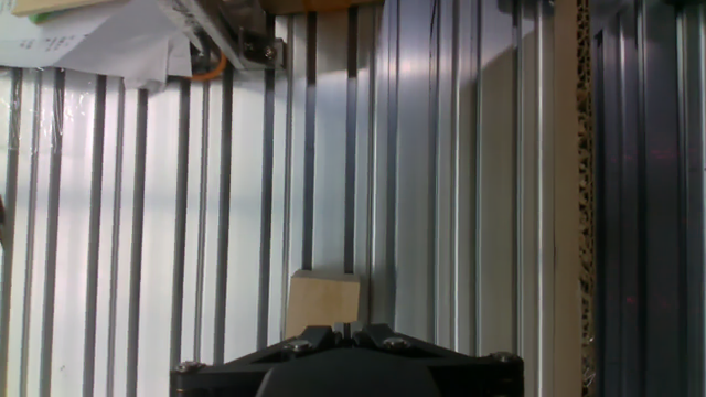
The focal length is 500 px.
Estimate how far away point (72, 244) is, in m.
0.471
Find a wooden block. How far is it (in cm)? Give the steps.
Pixel: (324, 292)
Endpoints: (289, 303), (358, 310)
Size in pixels = √((358 − 289)² + (310 − 303)²) = 69 px
Actual size ≈ 5.8 cm
Depth = focal length × actual size ÷ size in pixels = 500 × 5.8 ÷ 69 = 42.0 cm
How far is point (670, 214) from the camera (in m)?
0.479
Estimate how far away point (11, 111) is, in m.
0.476
